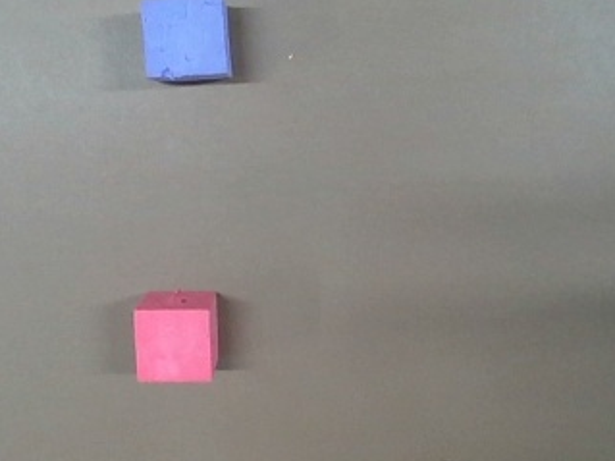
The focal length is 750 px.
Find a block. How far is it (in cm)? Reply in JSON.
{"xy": [172, 321], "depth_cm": 58.8}
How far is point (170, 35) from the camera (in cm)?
55.9
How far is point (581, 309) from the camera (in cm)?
63.8
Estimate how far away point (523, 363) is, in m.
0.65
